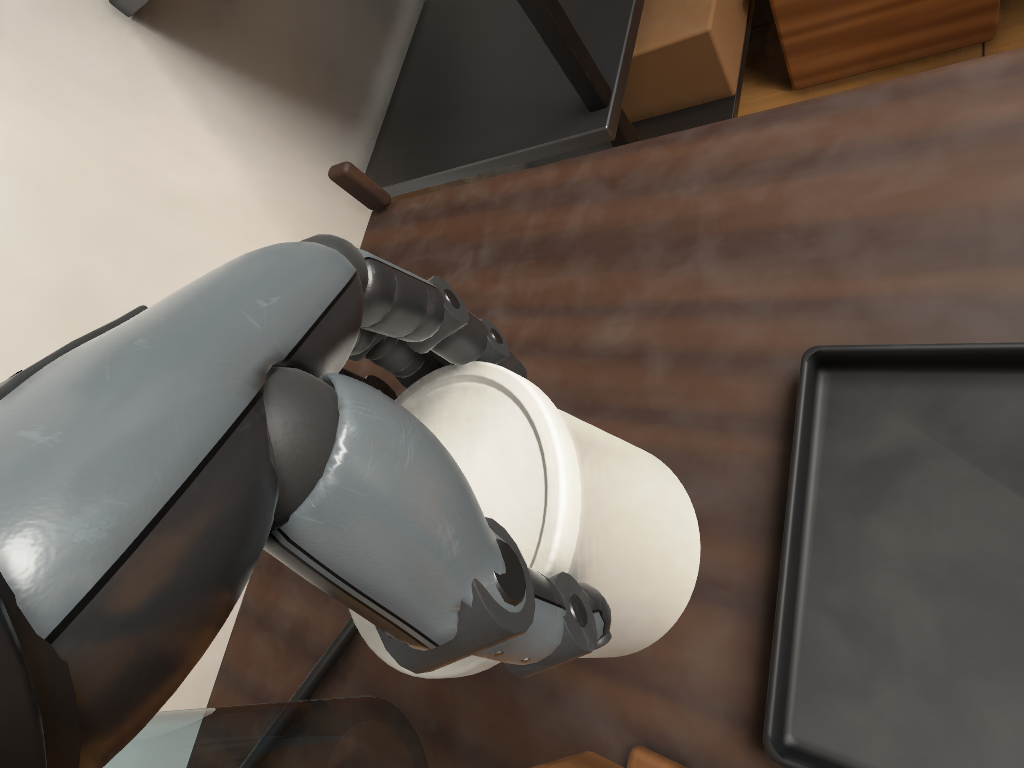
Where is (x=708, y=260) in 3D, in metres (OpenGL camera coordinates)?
(0.158, 0.100, -0.468)

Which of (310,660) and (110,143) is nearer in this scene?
(310,660)

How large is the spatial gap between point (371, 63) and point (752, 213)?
3.021 ft

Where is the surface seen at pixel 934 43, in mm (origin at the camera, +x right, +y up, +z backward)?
(858, 691, -1178)

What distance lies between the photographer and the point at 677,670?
1.232 feet

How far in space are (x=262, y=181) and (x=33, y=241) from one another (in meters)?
0.330

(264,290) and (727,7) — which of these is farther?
(727,7)

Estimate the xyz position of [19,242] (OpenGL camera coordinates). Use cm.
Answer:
(-58.9, 16.9, -69.4)

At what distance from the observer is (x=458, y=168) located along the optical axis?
3.064 feet

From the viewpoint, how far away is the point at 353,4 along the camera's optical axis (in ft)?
3.502

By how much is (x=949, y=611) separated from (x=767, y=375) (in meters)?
0.170

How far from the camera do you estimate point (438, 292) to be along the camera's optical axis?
0.166m

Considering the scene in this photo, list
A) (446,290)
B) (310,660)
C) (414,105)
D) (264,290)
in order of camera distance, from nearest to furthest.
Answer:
1. (264,290)
2. (446,290)
3. (310,660)
4. (414,105)

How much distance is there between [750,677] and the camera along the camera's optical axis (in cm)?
35.1

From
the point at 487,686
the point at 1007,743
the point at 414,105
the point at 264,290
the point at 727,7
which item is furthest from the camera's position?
the point at 727,7

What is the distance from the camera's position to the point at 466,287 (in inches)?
24.53

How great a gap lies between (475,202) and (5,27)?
23.20 inches

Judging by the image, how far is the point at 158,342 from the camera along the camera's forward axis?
0.074m

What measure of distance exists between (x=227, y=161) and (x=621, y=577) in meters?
0.942

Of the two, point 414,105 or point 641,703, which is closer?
point 641,703

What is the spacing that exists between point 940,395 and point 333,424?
1.244 ft

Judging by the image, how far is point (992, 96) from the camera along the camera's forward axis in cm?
38.9

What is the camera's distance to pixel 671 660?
380 millimetres
